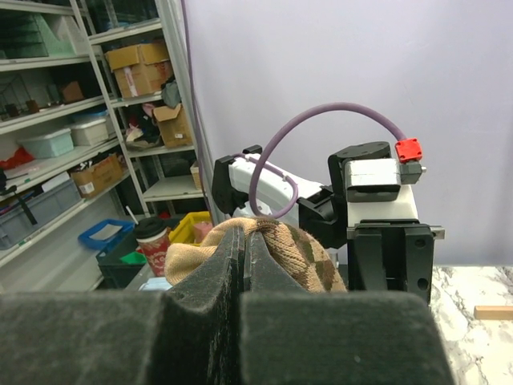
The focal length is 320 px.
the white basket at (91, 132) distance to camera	2.3 m
